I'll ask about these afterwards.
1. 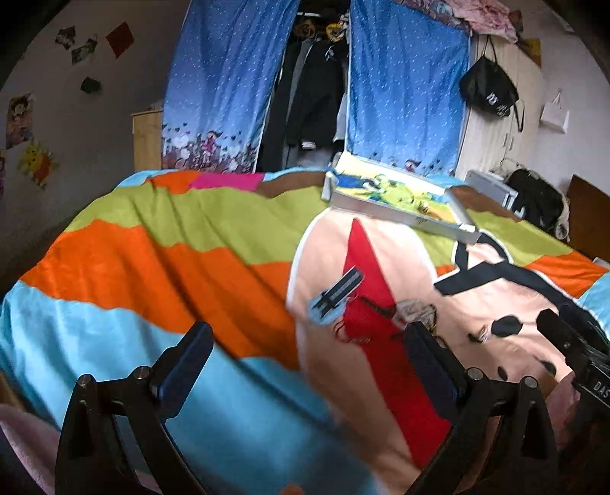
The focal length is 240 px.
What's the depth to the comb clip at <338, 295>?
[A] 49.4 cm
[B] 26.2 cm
[B]
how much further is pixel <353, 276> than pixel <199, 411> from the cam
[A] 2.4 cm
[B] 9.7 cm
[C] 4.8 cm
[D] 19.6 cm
[B]
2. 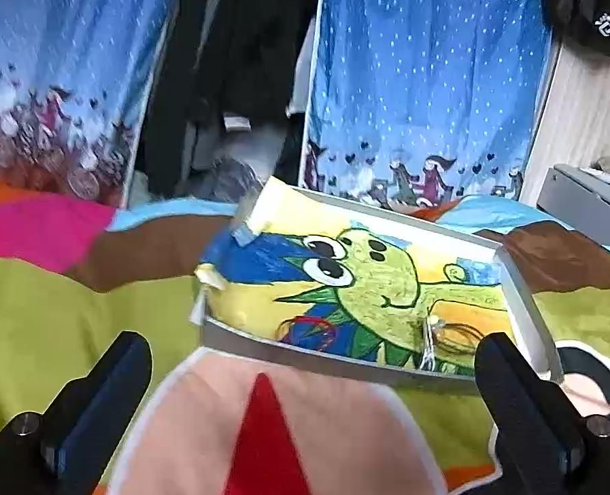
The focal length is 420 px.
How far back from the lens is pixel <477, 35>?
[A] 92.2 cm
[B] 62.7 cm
[A]
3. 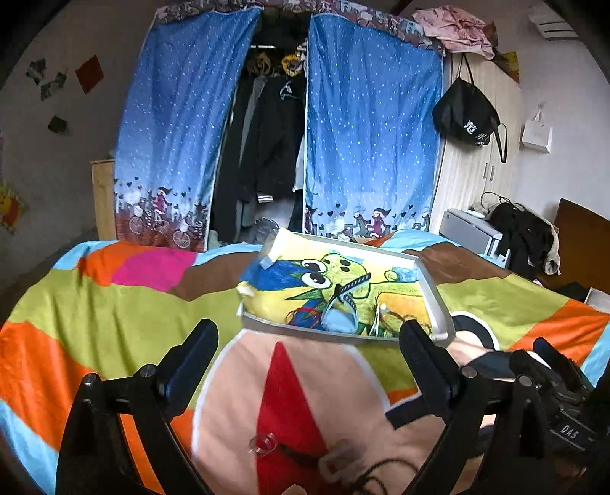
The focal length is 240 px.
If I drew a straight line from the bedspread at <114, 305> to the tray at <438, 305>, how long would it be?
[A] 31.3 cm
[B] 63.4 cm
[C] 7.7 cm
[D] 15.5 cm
[B]
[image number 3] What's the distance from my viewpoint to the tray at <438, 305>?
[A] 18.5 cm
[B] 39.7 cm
[B]
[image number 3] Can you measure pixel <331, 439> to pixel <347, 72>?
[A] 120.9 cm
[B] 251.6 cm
[A]
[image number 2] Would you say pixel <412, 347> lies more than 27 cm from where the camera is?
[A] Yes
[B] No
[A]
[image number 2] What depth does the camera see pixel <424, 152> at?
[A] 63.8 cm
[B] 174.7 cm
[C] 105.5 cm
[C]
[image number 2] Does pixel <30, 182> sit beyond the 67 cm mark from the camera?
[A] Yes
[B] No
[A]
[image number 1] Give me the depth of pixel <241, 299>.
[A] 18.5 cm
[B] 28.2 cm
[B]
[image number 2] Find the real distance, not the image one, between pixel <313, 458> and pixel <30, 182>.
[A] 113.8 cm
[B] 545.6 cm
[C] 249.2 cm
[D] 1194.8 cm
[A]
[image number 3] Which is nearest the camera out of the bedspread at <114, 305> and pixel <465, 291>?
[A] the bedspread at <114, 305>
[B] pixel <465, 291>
[A]
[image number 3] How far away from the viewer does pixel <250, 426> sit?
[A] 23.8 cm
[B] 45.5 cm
[A]
